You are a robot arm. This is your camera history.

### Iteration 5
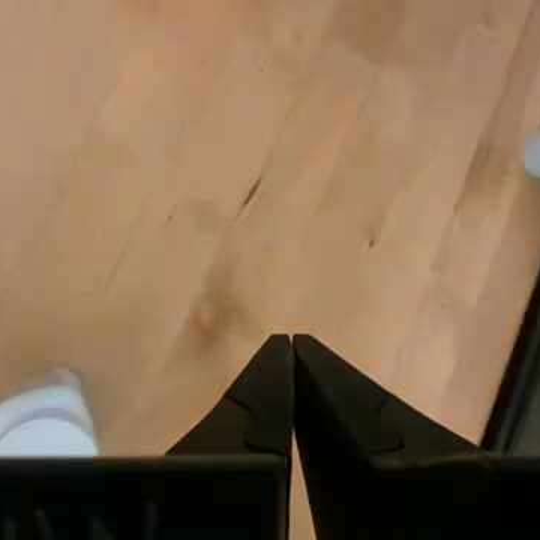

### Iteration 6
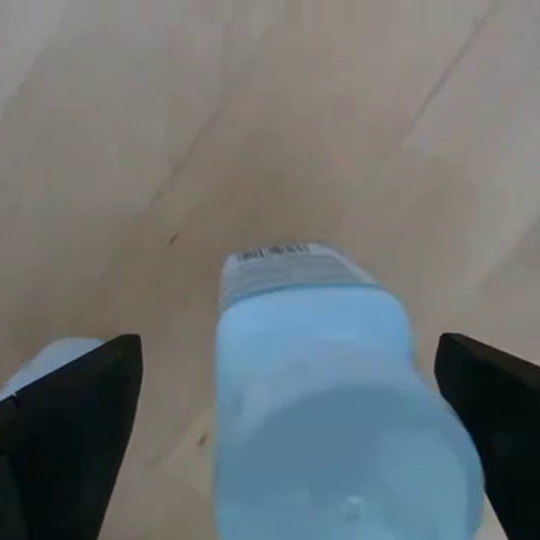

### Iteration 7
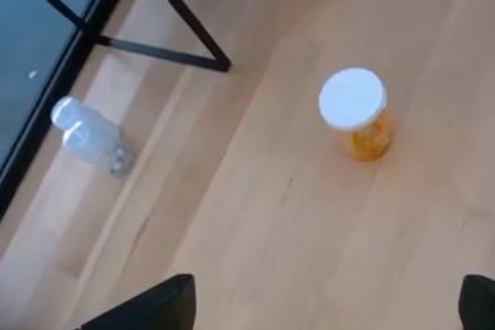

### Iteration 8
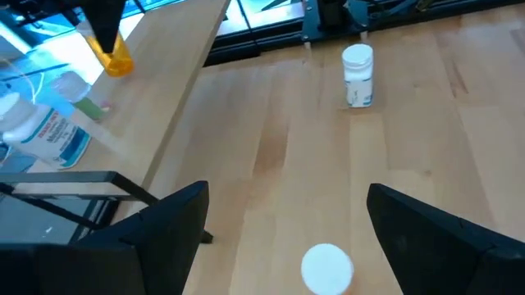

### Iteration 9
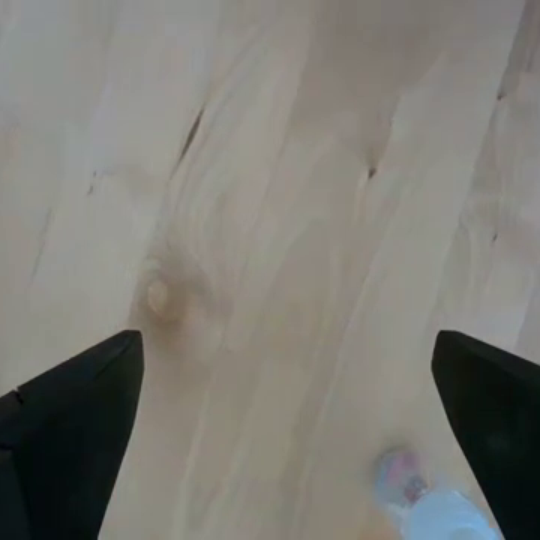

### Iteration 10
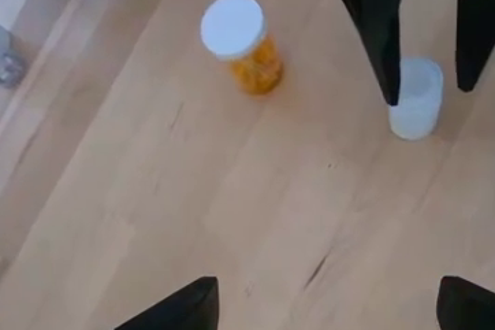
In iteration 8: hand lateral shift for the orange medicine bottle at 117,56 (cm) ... left by 21.1
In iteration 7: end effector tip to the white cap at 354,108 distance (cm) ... 21.7
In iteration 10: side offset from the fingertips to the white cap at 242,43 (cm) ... left by 3.9
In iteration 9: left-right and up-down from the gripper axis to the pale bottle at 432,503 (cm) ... right by 6.6, down by 9.6
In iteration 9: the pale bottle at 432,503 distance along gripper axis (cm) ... 5.4
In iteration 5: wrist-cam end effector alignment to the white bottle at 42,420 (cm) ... left by 8.4, down by 5.7
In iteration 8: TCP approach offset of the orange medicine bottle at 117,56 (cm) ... 28.3
